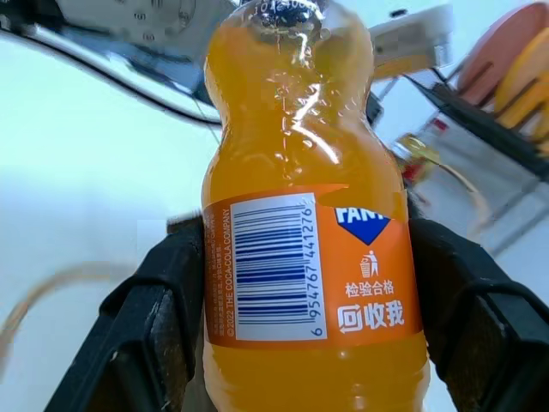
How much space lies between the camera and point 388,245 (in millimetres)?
77

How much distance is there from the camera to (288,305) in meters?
0.071

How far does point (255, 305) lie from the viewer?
0.241 feet

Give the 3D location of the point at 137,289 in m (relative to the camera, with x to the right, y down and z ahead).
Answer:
(-0.027, 0.017, 0.068)

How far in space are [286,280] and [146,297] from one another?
28 mm

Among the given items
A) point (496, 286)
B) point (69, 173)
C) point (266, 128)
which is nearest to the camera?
point (496, 286)

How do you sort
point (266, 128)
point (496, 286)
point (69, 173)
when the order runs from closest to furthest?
point (496, 286) → point (266, 128) → point (69, 173)

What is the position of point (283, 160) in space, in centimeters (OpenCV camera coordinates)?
(0.3, -1.1, 8.0)

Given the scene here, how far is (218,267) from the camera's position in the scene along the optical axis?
8.0 cm

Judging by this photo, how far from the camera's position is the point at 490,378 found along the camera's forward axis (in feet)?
0.206

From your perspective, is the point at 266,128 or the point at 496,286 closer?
the point at 496,286

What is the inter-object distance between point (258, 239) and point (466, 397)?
0.055 meters

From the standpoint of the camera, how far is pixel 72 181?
0.317 metres

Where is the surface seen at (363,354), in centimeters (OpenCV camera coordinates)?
(1.9, 3.1, 7.0)

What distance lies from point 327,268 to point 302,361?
2.0cm

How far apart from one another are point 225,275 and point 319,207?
2.7cm

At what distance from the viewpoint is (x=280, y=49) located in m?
0.094

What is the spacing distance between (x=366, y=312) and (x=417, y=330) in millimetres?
17

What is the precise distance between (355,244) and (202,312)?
0.146 ft

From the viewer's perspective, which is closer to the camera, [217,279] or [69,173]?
[217,279]

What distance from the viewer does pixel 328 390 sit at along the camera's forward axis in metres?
0.068

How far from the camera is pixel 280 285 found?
7.2 cm
